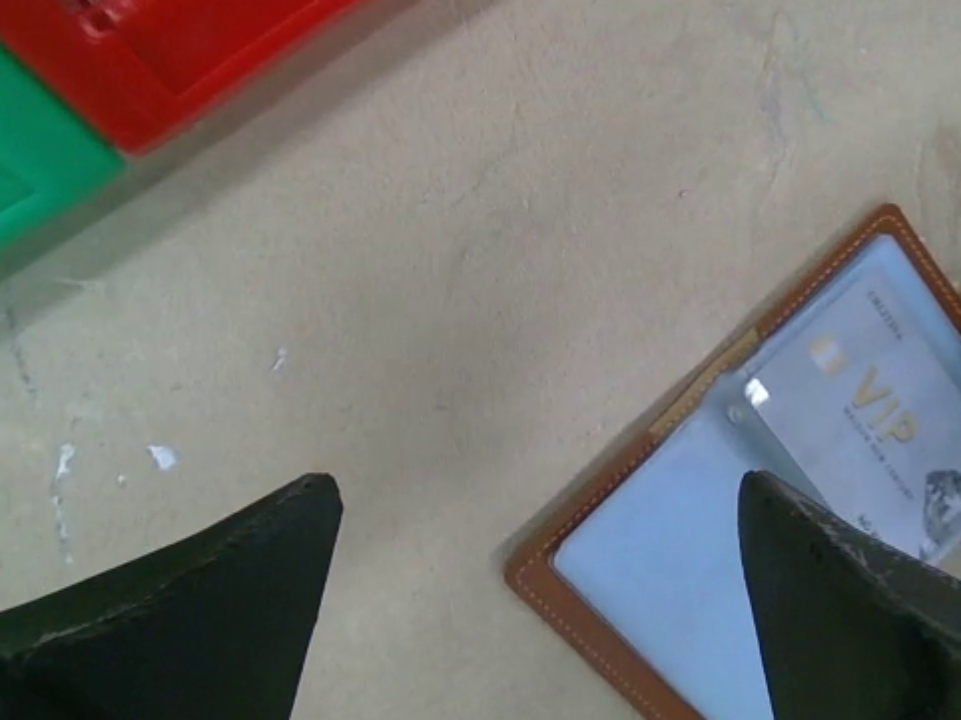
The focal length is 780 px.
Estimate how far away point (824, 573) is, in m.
0.099
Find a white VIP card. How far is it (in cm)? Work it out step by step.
Position in the image: (858, 401)
Edge pixels: (813, 482), (949, 377)
Span in pixels = √((949 - 813)² + (482 - 377)²) = 172 px
Real span ≈ 5.3 cm
Distance = focal length × real span / span in pixels = 780 × 5.3 / 172 = 24.0 cm
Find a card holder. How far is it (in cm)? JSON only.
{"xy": [633, 563], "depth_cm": 21.8}
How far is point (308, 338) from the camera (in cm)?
19.7
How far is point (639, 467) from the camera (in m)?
0.216
